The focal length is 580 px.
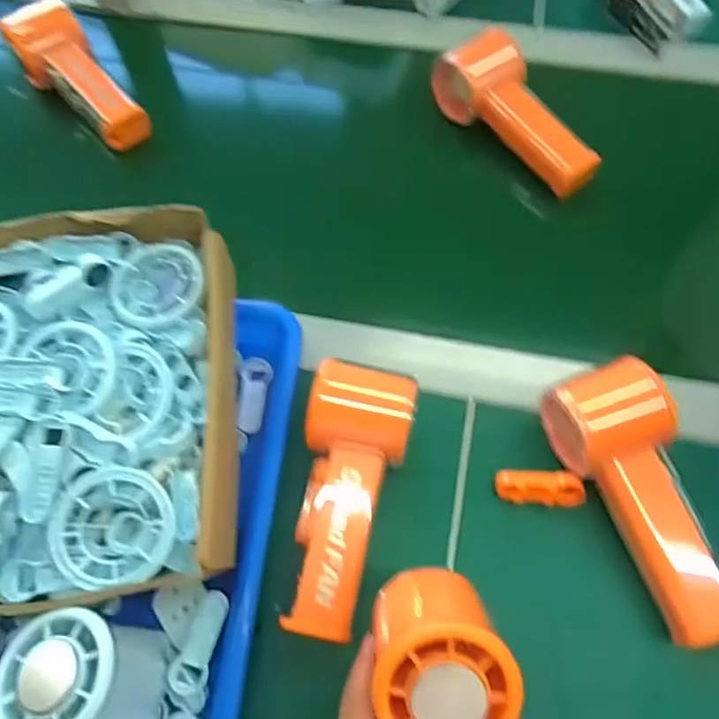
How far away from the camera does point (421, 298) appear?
2.211 feet

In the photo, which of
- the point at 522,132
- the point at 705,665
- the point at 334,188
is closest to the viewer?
the point at 705,665

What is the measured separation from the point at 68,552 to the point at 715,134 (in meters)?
0.598

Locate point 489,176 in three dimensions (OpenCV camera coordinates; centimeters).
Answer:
(14.0, -19.6, 62.4)

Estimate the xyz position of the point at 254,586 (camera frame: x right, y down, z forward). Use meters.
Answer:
(-0.057, 0.124, 0.319)

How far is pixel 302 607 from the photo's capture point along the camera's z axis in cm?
31.1

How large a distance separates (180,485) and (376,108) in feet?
1.551

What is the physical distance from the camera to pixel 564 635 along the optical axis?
340 mm

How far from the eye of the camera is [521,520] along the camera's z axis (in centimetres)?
35.8

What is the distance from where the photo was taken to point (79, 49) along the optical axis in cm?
49.2

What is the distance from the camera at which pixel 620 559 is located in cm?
34.1

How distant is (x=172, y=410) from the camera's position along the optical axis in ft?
1.021

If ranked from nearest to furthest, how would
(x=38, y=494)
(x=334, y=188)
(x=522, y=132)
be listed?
(x=38, y=494), (x=522, y=132), (x=334, y=188)

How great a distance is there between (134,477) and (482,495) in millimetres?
203

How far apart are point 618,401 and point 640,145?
34.5 cm

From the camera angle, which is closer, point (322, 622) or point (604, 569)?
point (322, 622)

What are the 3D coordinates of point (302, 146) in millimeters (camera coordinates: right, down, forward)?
(-61, -228, 624)

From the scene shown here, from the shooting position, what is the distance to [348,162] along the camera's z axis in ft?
2.068

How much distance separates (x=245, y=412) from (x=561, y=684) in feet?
0.812

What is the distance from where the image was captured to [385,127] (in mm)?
624

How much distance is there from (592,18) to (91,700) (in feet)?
2.251
